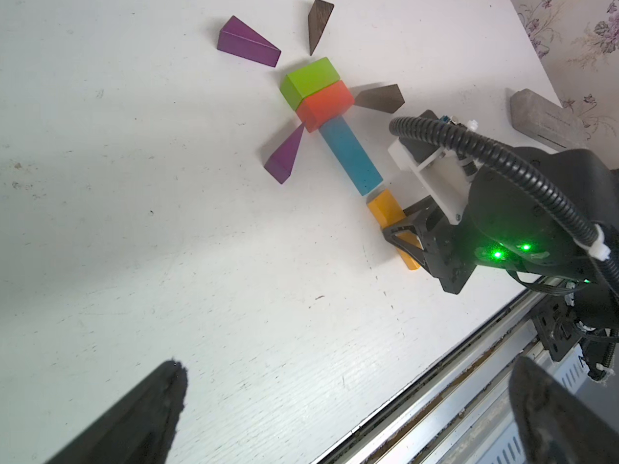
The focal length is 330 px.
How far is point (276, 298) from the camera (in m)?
0.313
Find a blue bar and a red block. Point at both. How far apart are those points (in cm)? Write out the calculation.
Blue bar: pixel (349, 160), depth: about 38.1 cm
Red block: pixel (325, 103), depth: about 36.7 cm
Difference in the image plane: about 6.4 cm
Depth difference = 38.1 - 36.7 = 1.4 cm
Straight-line distance = sqrt(difference in the image plane^2 + depth difference^2) = sqrt(6.4^2 + 1.4^2) = 6.6 cm
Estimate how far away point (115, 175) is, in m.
0.282
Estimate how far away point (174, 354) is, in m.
0.266
